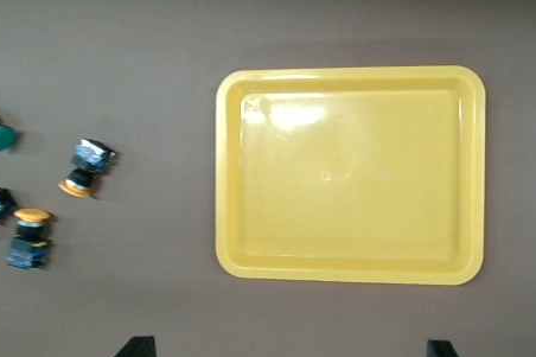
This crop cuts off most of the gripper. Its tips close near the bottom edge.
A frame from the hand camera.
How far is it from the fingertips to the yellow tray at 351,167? 43.9 cm
